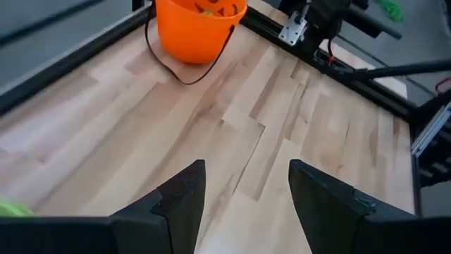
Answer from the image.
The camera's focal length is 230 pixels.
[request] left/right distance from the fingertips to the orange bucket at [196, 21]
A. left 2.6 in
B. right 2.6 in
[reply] A
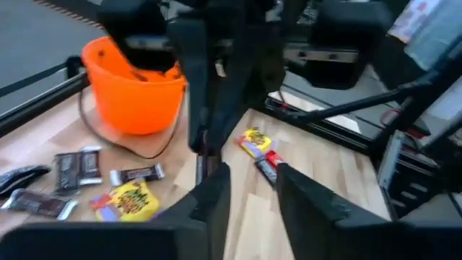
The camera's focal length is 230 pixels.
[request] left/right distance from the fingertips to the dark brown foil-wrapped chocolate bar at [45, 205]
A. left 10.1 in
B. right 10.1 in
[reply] A
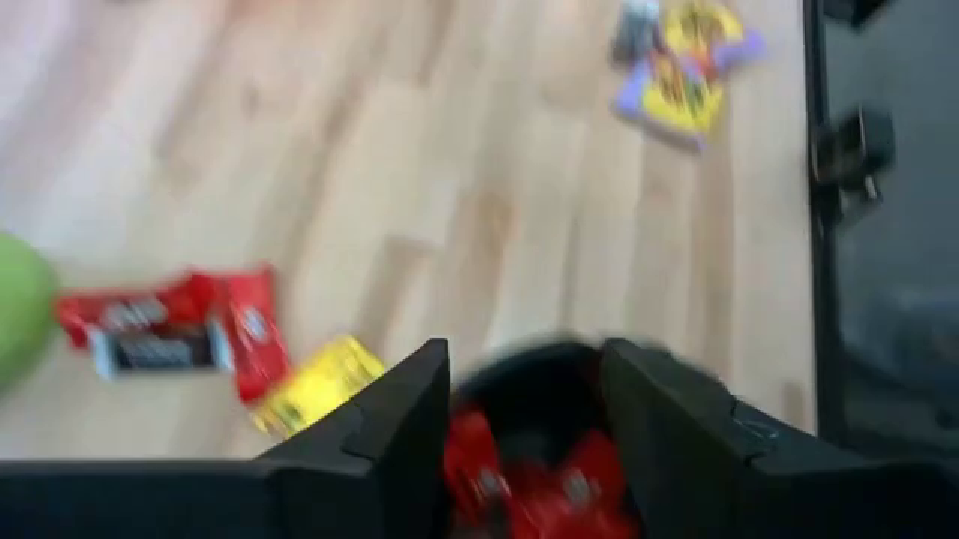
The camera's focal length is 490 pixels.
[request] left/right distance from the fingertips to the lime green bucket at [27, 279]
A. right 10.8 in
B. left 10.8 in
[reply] B
